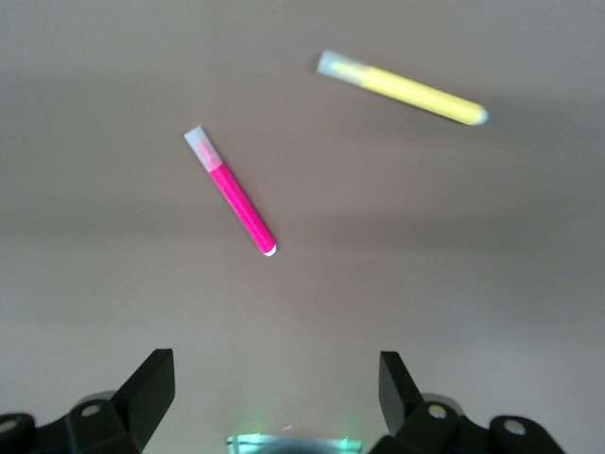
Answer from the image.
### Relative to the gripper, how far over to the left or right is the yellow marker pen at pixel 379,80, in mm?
About 67 millimeters to the right.

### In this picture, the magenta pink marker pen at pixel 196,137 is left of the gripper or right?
The magenta pink marker pen at pixel 196,137? left.

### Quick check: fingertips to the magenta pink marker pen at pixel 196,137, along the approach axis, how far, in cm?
14.7 centimeters ahead.

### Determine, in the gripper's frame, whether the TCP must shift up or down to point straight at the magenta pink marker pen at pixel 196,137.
Move the gripper up.

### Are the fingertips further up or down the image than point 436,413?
The fingertips are further up in the image.

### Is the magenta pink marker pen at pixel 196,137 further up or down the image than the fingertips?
In the image, the magenta pink marker pen at pixel 196,137 appears further up.

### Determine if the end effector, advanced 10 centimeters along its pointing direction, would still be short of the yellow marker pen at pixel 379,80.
yes

